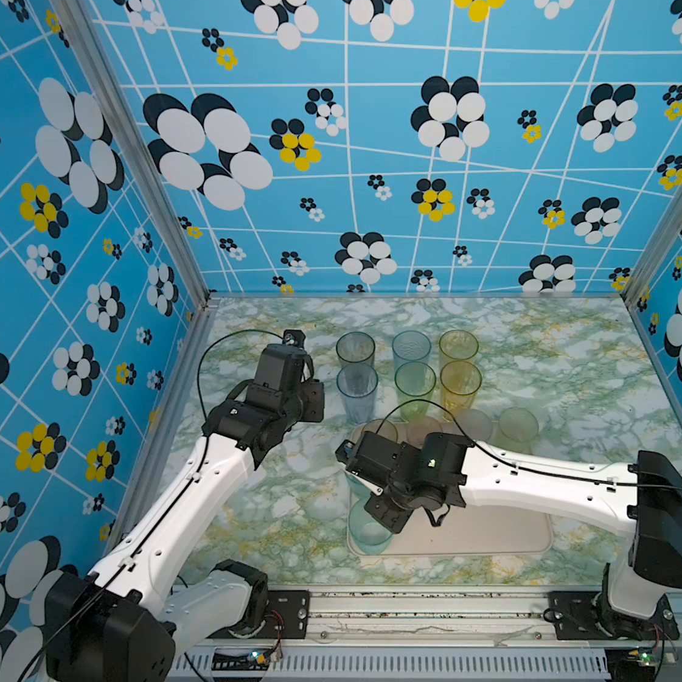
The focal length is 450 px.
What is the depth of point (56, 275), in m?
0.738
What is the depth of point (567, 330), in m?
1.154
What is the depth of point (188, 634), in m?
0.514
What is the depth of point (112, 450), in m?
0.893
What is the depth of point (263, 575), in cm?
68.0
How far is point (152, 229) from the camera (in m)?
1.040
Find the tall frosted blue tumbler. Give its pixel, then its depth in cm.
(407, 345), 100.2 cm
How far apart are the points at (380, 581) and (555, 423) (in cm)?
49.2
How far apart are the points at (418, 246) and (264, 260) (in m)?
0.407
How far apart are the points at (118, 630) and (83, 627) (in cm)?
8.5
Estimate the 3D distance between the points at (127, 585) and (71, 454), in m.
0.485
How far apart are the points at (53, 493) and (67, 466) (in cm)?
4.8
